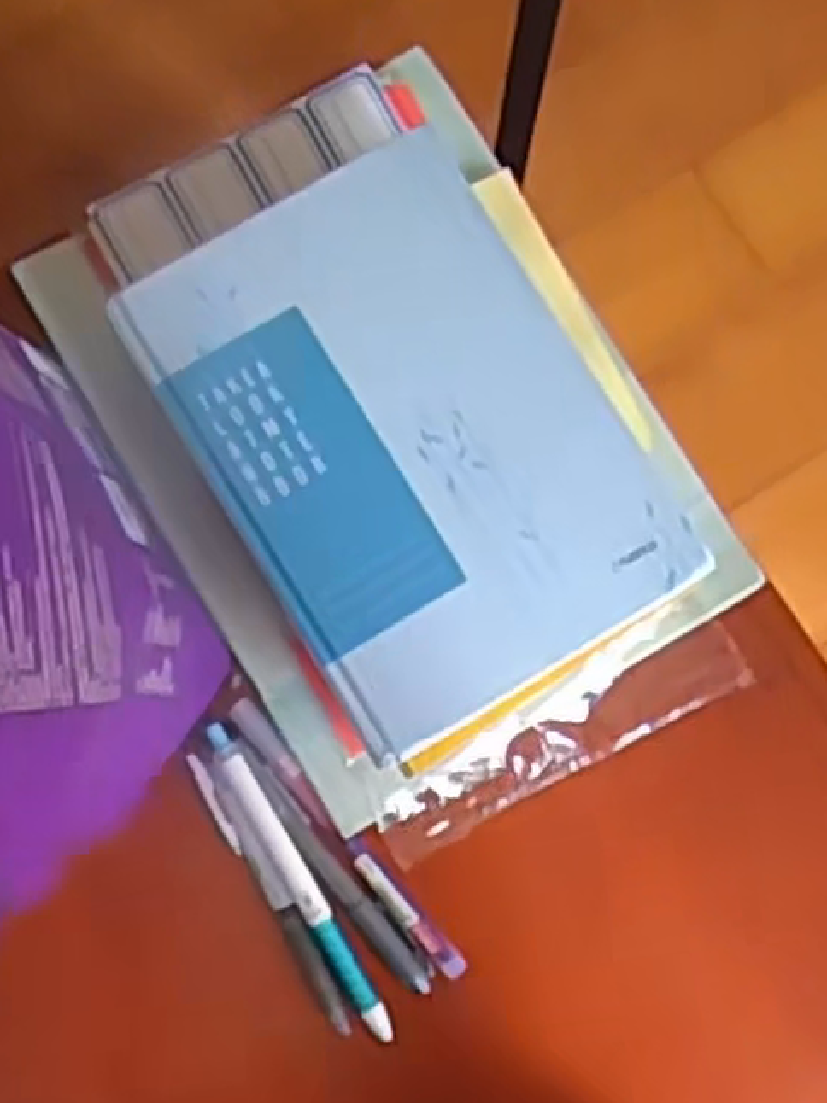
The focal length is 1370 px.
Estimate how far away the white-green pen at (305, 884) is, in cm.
54.9
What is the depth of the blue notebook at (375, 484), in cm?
53.4
